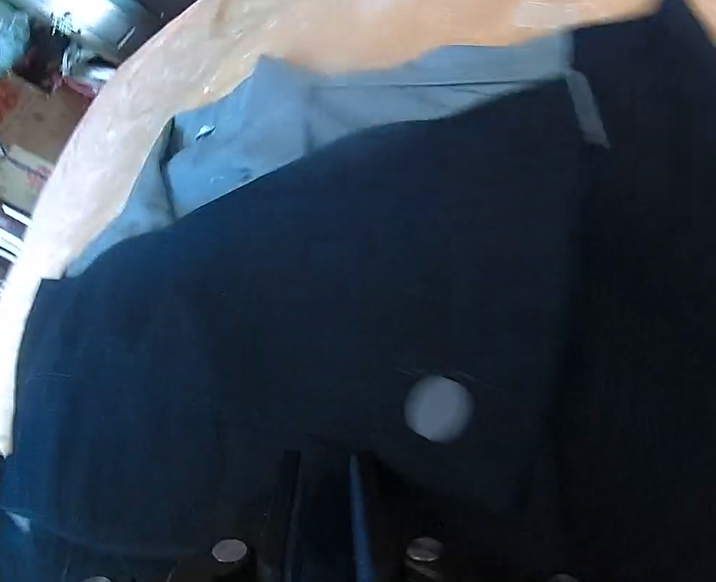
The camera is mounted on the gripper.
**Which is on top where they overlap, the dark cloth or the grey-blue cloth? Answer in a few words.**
The dark cloth is on top.

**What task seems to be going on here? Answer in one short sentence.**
A gripper seems to be handling or arranging pieces of cloth.

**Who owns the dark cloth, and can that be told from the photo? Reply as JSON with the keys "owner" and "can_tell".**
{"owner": null, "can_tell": false}

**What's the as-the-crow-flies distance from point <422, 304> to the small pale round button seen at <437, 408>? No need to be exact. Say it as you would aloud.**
Three centimetres

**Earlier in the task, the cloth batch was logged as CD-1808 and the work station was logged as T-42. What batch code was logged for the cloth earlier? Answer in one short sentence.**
The cloth batch was logged as CD-1808.

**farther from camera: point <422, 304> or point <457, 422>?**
Point <422, 304>

